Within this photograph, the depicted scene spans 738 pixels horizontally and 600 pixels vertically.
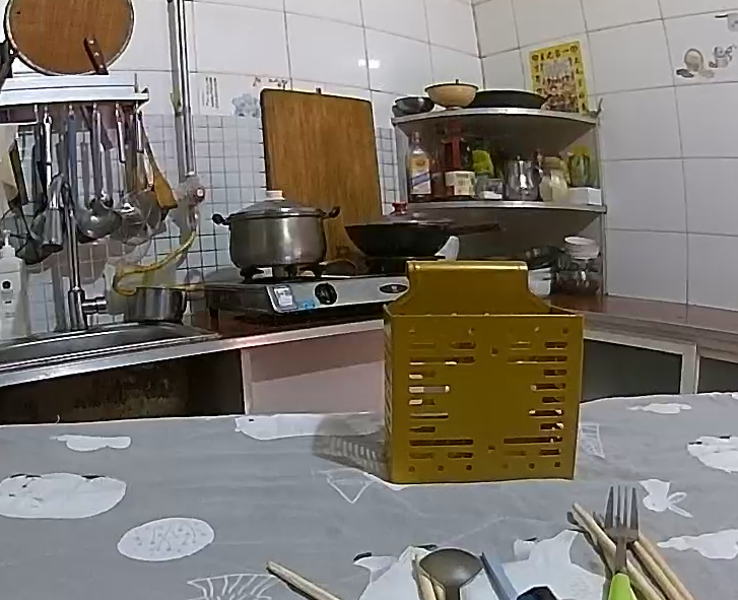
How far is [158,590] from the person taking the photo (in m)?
0.295

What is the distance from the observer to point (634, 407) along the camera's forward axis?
0.642m

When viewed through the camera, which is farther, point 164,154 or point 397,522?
point 164,154

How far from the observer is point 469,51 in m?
2.505

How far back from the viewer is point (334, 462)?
19.75 inches

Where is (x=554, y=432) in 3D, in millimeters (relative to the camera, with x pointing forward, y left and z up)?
(471, -148, -97)

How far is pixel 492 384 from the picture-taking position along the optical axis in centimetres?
46.4

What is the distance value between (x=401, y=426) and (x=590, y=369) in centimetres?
133.4

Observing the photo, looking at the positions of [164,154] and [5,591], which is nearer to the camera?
[5,591]

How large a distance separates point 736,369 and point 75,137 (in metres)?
1.747

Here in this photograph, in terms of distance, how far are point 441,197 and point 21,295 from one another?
1.421m

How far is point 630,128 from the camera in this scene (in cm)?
205.8

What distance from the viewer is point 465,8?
249.7cm

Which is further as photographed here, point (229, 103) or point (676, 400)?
point (229, 103)

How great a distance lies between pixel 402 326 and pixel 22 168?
1359mm

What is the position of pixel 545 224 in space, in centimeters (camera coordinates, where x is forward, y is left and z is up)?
(230.8, -66.9, 29.8)

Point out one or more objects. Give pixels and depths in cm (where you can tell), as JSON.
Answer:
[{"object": "pot", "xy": [278, 239], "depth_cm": 151.3}, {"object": "metal spoon", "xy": [451, 589], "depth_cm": 30.0}, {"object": "green-handled fork", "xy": [618, 579], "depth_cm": 29.2}, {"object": "yellow slotted utensil holder", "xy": [481, 376], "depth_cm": 46.3}, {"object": "sink counter", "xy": [85, 345]}]

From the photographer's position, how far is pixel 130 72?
5.362 feet
